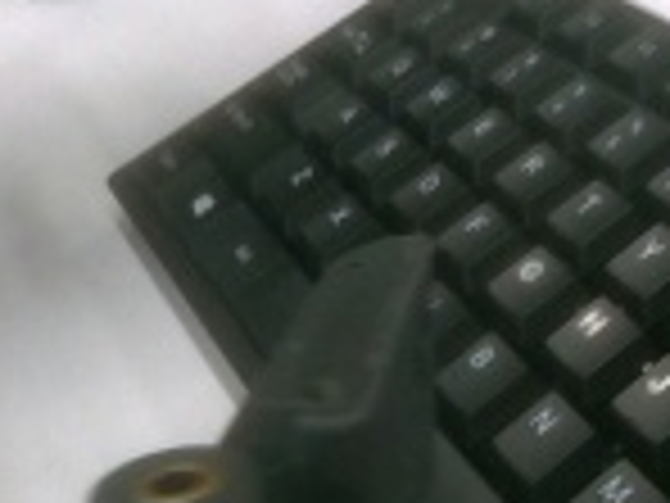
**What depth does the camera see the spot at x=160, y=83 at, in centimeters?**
32.3 cm.

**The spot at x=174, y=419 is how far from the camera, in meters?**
0.227 m.

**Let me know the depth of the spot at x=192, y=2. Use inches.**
13.9 in.

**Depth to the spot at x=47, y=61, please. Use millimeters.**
358 mm.

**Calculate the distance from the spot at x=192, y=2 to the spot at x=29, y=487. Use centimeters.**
18.3 cm.

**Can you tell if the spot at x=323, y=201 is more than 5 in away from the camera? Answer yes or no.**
Yes.

